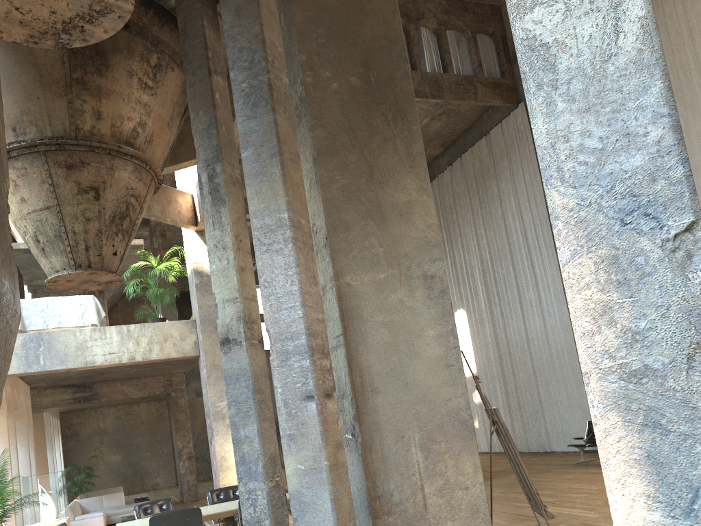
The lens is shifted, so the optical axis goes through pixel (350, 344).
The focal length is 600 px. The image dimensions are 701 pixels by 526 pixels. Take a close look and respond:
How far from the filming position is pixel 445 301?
535 centimetres

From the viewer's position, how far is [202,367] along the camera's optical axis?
1147 cm

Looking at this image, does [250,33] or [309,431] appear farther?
[250,33]

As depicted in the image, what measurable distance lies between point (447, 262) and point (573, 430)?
6793mm

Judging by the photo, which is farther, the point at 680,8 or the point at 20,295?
the point at 20,295

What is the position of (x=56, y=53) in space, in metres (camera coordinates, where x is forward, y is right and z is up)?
(5.97, -2.92, 2.89)

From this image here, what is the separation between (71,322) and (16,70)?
6395 millimetres

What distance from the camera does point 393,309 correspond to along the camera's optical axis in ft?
16.9

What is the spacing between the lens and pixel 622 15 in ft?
4.84

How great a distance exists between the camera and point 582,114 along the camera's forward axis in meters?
1.50

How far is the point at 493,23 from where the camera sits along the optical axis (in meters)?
15.4

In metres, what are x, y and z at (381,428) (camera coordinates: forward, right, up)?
(4.91, 0.25, -0.69)

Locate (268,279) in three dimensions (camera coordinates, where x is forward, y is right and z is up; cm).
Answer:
(415, -56, 45)

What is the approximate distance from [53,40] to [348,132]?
2780mm

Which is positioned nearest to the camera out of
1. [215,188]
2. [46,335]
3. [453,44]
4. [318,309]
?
[318,309]

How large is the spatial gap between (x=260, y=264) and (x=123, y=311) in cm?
2443

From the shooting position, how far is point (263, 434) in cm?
569

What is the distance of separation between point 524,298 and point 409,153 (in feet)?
35.7

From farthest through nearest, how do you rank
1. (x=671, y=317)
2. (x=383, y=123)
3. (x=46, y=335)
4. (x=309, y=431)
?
(x=46, y=335), (x=383, y=123), (x=309, y=431), (x=671, y=317)

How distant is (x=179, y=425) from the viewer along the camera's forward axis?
58.8ft

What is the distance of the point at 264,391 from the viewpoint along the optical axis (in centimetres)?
585

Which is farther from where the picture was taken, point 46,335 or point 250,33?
point 46,335

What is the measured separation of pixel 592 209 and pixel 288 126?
3318 millimetres
